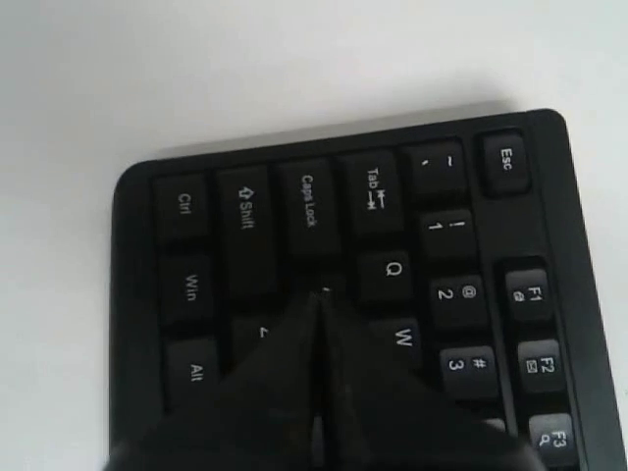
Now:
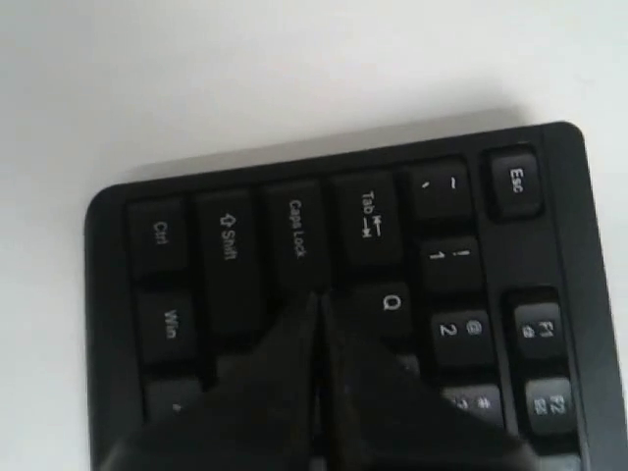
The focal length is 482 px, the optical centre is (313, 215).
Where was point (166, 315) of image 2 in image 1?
[187, 279]
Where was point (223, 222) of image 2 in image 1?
[241, 194]
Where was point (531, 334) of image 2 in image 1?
[521, 298]
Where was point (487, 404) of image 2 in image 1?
[482, 365]
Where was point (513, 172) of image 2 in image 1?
[503, 151]
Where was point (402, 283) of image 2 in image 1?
[403, 251]
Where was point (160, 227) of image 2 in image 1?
[184, 198]
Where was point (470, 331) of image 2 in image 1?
[465, 295]
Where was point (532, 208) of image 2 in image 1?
[521, 184]
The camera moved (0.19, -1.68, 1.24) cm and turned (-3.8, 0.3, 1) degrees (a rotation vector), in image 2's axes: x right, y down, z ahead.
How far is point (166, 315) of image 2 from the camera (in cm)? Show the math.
Same point in image 1: (187, 279)
Lens distortion: small
Corrected for the turn = (187, 279) rotated by (3.8, -0.3, -1) degrees = (186, 249)
Disparity in y = 249 - 315 = -66 px
Pixels from centre = 249 - 215 = 34 px
Depth = (focal length * move down - pixels from centre * move ahead) / disparity = (482 * (-1.68) - 34 * 1.24) / (-66) = (-809.76 - 42.16) / (-66) = -851.92 / (-66) = 12.9 cm
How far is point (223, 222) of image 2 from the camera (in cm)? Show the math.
Same point in image 1: (241, 194)
Lens distortion: small
Corrected for the turn = (241, 194) rotated by (3.8, -0.3, -1) degrees = (237, 163)
Disparity in y = 163 - 222 = -59 px
Pixels from centre = 163 - 215 = -52 px
Depth = (focal length * move down - pixels from centre * move ahead) / disparity = (482 * (-1.68) - (-52) * 1.24) / (-59) = (-809.76 - (-64.48)) / (-59) = -745.28 / (-59) = 12.6 cm
